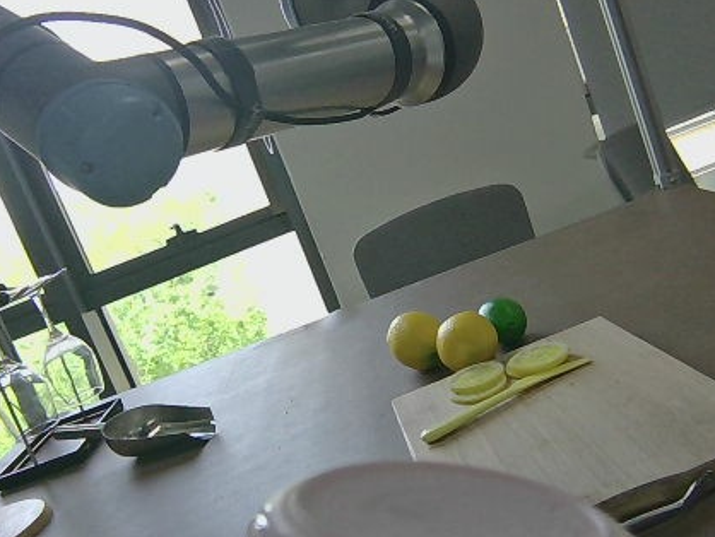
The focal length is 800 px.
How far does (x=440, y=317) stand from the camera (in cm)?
109.9

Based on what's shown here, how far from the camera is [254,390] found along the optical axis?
3.628ft

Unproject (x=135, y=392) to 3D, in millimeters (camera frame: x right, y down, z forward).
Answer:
(-381, 213, 1366)

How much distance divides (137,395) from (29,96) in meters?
0.928

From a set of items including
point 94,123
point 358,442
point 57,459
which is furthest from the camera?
point 57,459

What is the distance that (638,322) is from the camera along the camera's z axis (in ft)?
2.678

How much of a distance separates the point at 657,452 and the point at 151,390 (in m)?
0.970

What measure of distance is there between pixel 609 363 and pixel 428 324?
247 mm

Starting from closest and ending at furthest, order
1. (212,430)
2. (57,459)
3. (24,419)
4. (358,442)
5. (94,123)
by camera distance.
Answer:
(94,123)
(358,442)
(212,430)
(57,459)
(24,419)

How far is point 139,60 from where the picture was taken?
0.517m

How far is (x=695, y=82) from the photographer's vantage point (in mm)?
2444

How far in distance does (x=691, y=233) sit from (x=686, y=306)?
25.7cm

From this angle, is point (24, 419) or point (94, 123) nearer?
point (94, 123)

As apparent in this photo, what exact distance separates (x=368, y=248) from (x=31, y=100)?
141.1 cm

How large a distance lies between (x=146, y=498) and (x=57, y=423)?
450 mm

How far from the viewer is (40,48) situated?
49.0 centimetres

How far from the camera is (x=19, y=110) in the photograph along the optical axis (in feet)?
1.586

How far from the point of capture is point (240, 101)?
0.564m

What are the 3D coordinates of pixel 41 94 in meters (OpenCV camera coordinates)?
(-0.190, -0.105, 0.477)

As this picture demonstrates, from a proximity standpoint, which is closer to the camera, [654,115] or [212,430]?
[212,430]

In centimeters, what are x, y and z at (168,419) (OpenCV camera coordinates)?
(-24.5, 19.6, 102.9)

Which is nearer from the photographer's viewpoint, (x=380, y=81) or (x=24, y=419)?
(x=380, y=81)

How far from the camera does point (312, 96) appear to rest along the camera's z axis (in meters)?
0.614
